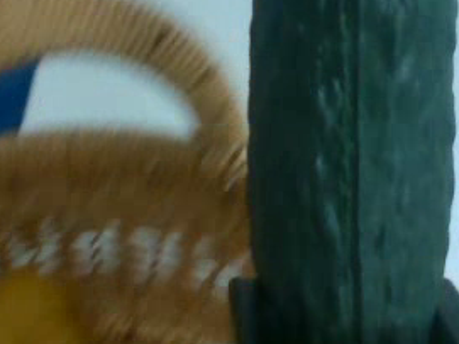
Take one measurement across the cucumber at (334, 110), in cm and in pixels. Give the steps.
Physical size ≈ 2.9 cm
Edges: (249, 107), (453, 116)
Size in the image = √((453 - 249)² + (116 - 107)²) = 204 px
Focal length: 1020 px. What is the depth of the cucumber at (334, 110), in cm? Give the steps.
Distance from the camera = focal length × physical size / size in the image = 1020 × 2.9 / 204 = 14.5 cm
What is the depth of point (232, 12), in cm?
43.4
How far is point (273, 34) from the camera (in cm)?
14.4
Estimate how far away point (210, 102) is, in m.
0.34
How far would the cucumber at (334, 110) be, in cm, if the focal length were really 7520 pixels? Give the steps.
Distance from the camera = focal length × physical size / size in the image = 7520 × 2.9 / 204 = 106.9 cm
